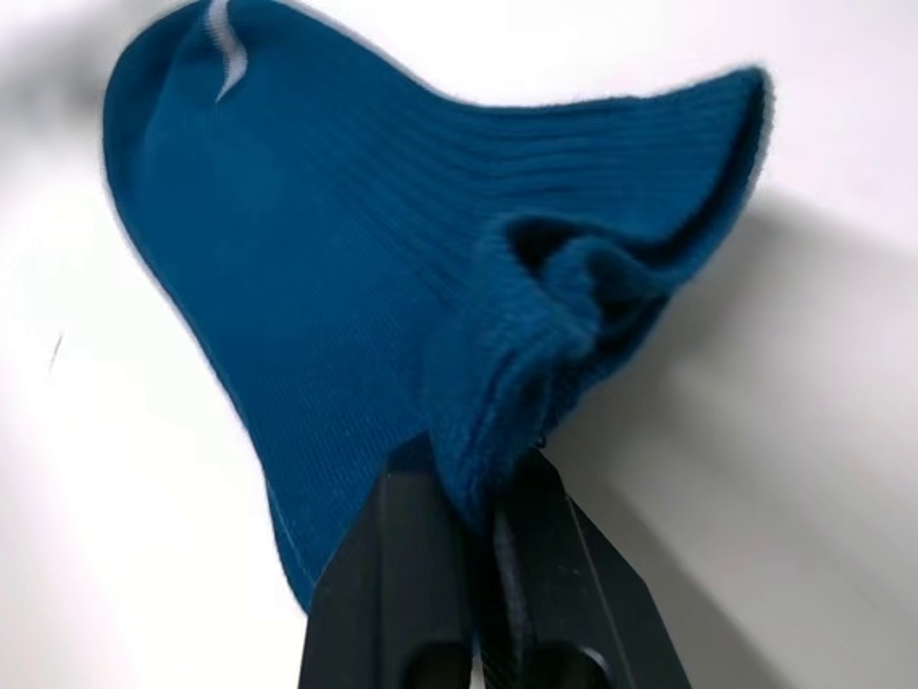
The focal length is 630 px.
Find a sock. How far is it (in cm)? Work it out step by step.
Pixel: (394, 262)
Edges: (194, 331), (758, 69)
Apparent size = √((758 − 194)² + (331 − 69)²) = 622 px
Physical size ≈ 12.7 cm
Distance = focal length × physical size ÷ apparent size = 630 × 12.7 ÷ 622 = 12.9 cm
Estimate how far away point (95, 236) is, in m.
0.20
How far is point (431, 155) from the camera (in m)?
0.14
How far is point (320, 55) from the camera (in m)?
0.17
